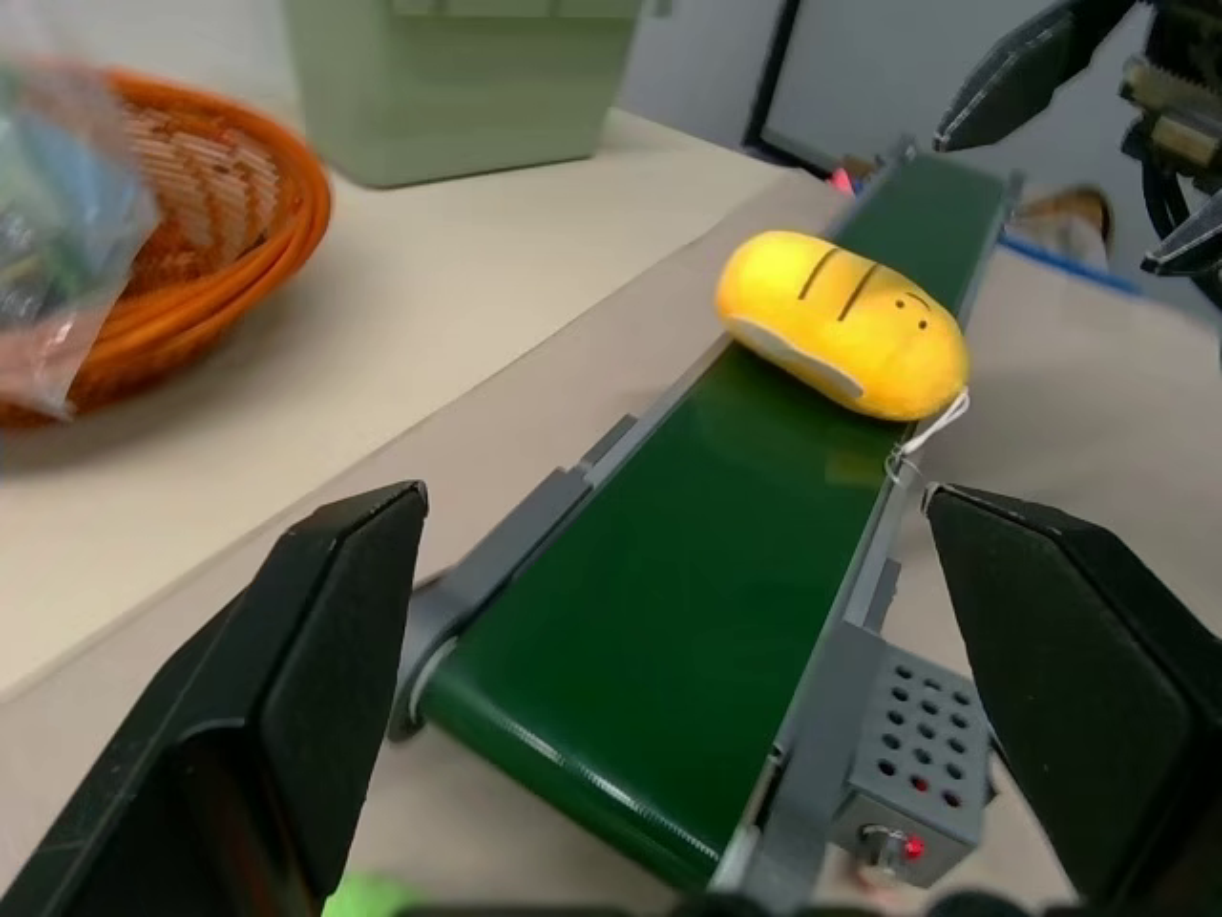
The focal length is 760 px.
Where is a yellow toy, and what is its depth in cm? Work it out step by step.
Position in the image: (833, 316)
Edges: (734, 256), (959, 393)
Apparent size = √((959 − 734)² + (393 − 256)²) = 263 px
Real size ≈ 9.5 cm
Depth = focal length × real size ÷ apparent size = 760 × 9.5 ÷ 263 = 27.5 cm
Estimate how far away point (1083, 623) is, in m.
0.071
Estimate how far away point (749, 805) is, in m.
0.165
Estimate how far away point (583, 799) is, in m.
0.164
